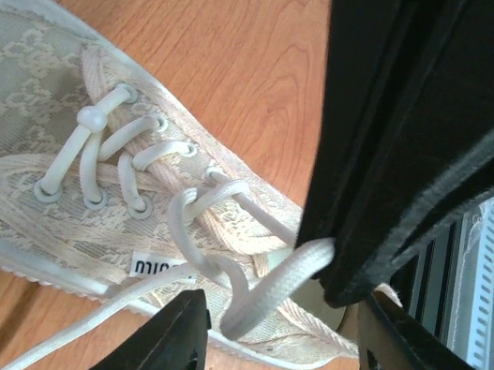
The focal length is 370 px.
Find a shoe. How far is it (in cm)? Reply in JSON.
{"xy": [118, 205], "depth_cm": 13.8}
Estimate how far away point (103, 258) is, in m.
0.135
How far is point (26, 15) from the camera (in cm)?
13.4
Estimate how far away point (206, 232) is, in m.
0.143
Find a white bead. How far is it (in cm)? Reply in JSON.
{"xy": [91, 118], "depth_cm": 13.4}
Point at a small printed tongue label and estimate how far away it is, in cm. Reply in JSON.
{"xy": [147, 264], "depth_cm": 13.9}
